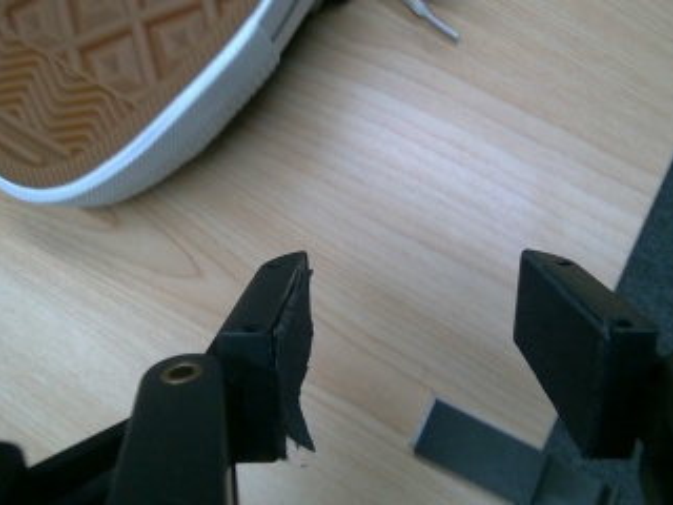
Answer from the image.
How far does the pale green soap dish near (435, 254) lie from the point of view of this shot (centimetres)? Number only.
not in the image
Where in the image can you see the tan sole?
(99, 72)
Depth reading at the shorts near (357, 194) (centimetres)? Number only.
not in the image
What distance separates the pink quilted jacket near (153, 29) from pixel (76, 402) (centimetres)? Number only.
can't see any pink quilted jacket
